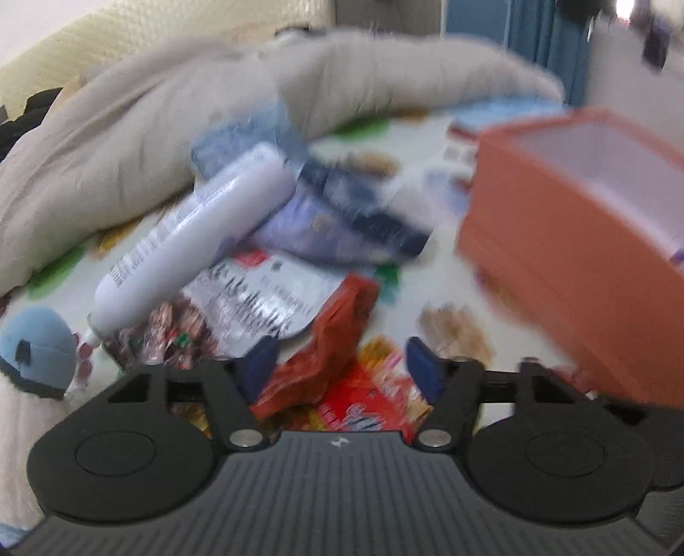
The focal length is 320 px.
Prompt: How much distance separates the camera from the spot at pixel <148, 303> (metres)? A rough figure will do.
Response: 0.19 metres

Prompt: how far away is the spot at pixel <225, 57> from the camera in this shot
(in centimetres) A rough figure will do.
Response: 50 centimetres

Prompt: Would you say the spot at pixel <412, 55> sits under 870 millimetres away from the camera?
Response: Yep

